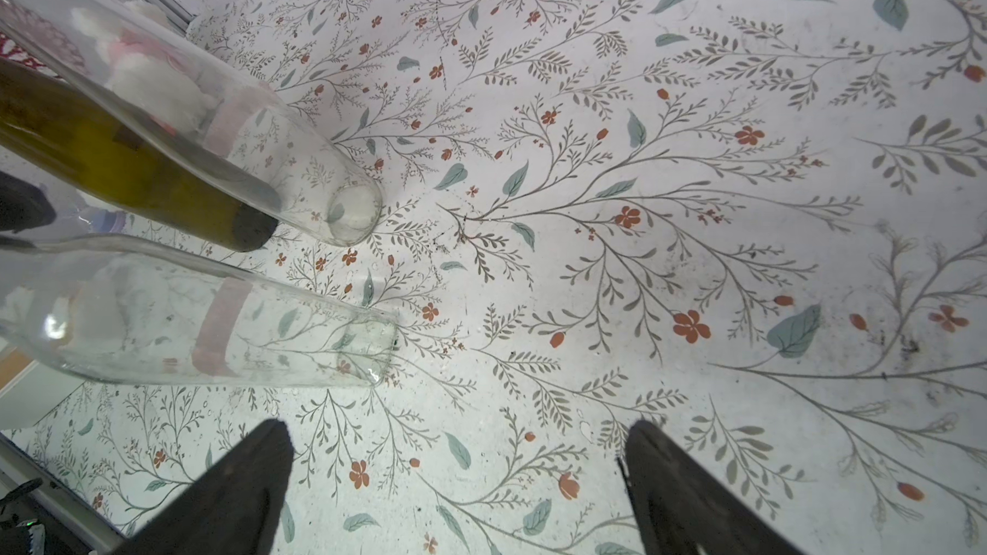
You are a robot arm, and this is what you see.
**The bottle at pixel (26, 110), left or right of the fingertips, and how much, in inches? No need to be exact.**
12in left

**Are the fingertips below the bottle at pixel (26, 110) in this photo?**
yes

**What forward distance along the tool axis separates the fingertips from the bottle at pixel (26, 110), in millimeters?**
197mm

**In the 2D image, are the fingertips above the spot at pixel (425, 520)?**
yes

